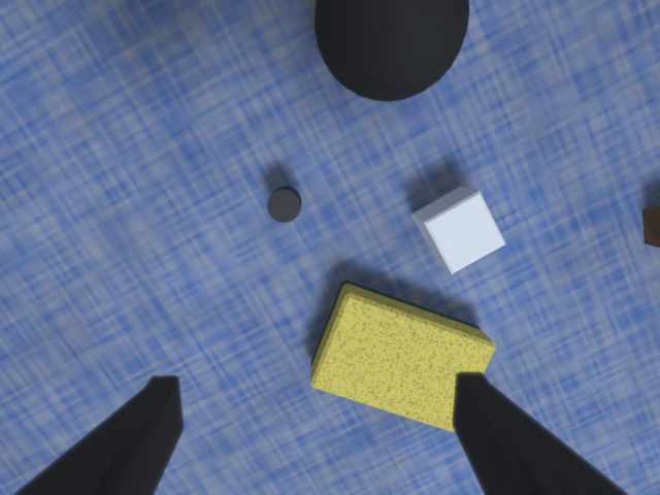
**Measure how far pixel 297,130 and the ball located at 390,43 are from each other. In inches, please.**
3.2

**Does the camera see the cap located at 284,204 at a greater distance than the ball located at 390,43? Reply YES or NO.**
YES

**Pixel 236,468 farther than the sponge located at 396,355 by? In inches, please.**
1.7

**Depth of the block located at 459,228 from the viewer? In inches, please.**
8.6

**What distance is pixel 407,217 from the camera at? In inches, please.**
9.8

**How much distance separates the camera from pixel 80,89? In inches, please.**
9.0

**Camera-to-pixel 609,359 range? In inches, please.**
10.7

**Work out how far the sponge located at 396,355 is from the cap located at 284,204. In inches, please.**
4.0

